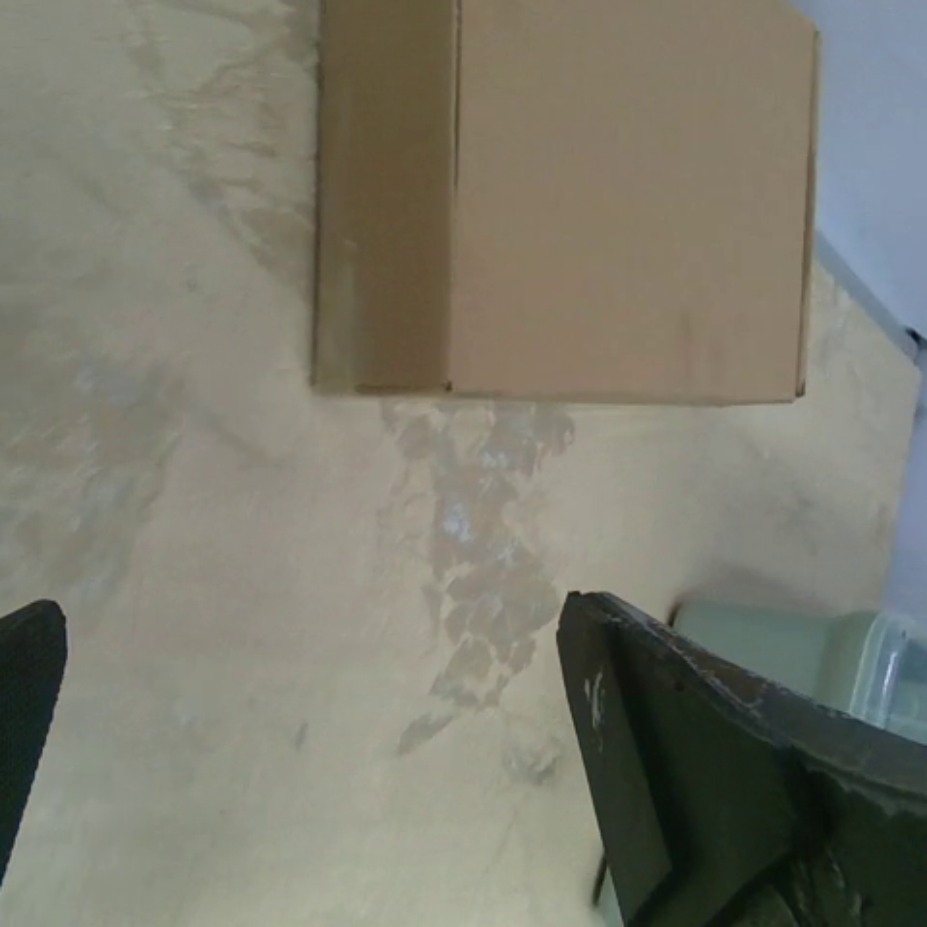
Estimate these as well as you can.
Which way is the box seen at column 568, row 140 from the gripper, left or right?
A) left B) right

B

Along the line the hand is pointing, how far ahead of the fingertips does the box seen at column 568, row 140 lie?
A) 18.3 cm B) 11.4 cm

A

